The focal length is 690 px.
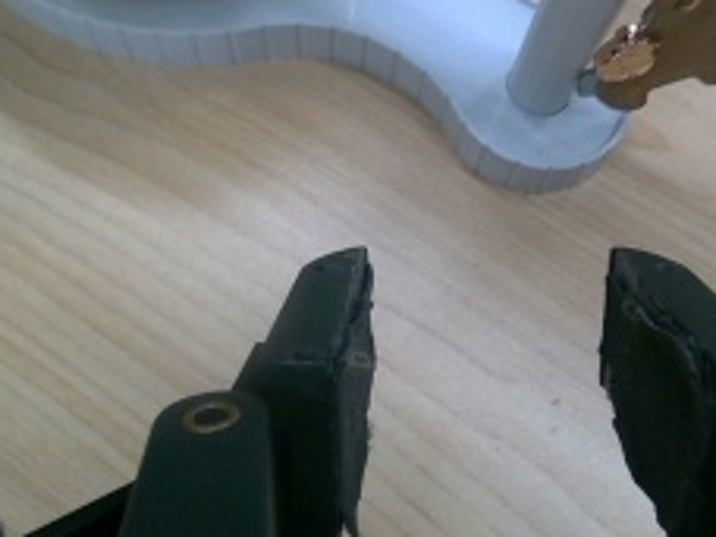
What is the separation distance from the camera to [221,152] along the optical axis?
208 millimetres

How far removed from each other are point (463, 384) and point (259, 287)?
63mm

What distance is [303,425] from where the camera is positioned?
75 millimetres

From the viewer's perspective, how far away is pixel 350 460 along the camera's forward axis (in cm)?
8.0

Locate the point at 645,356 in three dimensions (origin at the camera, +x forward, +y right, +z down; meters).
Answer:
(0.083, 0.036, 0.011)

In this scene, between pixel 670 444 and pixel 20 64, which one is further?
pixel 20 64

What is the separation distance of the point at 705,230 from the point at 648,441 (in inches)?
5.65

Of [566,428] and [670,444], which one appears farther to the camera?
[566,428]

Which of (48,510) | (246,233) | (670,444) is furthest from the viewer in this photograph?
(246,233)

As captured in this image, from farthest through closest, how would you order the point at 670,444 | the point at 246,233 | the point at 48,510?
1. the point at 246,233
2. the point at 48,510
3. the point at 670,444

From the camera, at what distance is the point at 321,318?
0.276ft

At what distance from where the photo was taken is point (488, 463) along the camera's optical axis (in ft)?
0.593

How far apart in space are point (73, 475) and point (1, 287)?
55 mm

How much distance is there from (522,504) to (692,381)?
0.386ft

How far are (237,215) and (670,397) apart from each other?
0.147 metres

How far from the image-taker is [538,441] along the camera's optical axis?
0.183 meters

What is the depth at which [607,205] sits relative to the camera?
0.205 meters

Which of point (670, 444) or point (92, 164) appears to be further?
point (92, 164)

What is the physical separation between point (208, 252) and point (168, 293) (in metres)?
0.016

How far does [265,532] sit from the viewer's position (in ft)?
0.185

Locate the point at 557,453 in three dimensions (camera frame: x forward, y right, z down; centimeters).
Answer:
(18.2, 5.5, 5.1)

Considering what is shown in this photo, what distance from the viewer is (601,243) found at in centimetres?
20.1

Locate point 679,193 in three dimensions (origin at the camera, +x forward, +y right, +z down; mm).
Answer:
(207, 102, -24)
